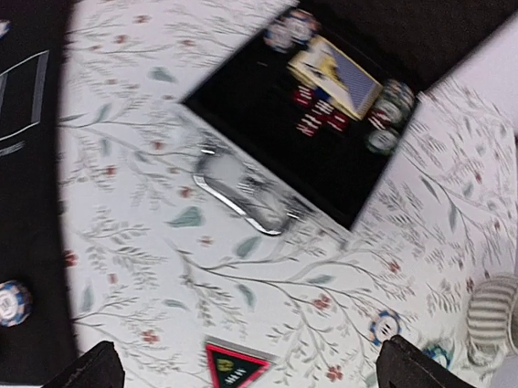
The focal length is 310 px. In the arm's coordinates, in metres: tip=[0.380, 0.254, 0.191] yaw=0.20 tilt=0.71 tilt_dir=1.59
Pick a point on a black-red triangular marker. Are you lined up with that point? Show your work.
Black-red triangular marker: pixel (236, 366)
Spot straight below the gripper: (218, 310)
Error right in the picture ≈ 0.015 m
Error up in the picture ≈ -0.053 m
Picture right, in the arm's axes = (cos(yaw), sin(yaw)) = (cos(0.20), sin(0.20)) = (0.980, 0.199)
Picture up, in the arm's axes = (-sin(yaw), cos(yaw)) = (-0.199, 0.980)
Move = error right * picture right + error up * picture up = 0.015 * (0.980, 0.199) + (-0.053) * (-0.199, 0.980) = (0.025, -0.049) m
Target = tip + move = (0.380, 0.254) + (0.025, -0.049) = (0.405, 0.205) m
Length of the move = sqrt(0.025^2 + (-0.049)^2) = 0.055 m
Lined up (within 0.02 m)? 0.055 >= 0.02, so no
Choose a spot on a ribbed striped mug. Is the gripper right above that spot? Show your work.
Ribbed striped mug: pixel (502, 317)
Spot straight below the gripper: (218, 310)
Error right in the picture ≈ 0.286 m
Error up in the picture ≈ -0.038 m
Picture right, in the arm's axes = (cos(yaw), sin(yaw)) = (cos(0.20), sin(0.20)) = (0.980, 0.199)
Picture up, in the arm's axes = (-sin(yaw), cos(yaw)) = (-0.199, 0.980)
Move = error right * picture right + error up * picture up = 0.286 * (0.980, 0.199) + (-0.038) * (-0.199, 0.980) = (0.288, 0.020) m
Target = tip + move = (0.380, 0.254) + (0.288, 0.020) = (0.668, 0.274) m
Length of the move = sqrt(0.288^2 + 0.020^2) = 0.289 m
Lined up (within 0.02 m)? 0.289 >= 0.02, so no
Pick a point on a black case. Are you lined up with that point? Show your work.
Black case: pixel (406, 33)
Spot straight below the gripper: (218, 310)
Error right in the picture ≈ 0.191 m
Error up in the picture ≈ 0.267 m
Picture right, in the arm's axes = (cos(yaw), sin(yaw)) = (cos(0.20), sin(0.20)) = (0.980, 0.199)
Picture up, in the arm's axes = (-sin(yaw), cos(yaw)) = (-0.199, 0.980)
Move = error right * picture right + error up * picture up = 0.191 * (0.980, 0.199) + 0.267 * (-0.199, 0.980) = (0.134, 0.300) m
Target = tip + move = (0.380, 0.254) + (0.134, 0.300) = (0.514, 0.554) m
Length of the move = sqrt(0.134^2 + 0.300^2) = 0.329 m
Lined up (within 0.02 m)? 0.329 >= 0.02, so no
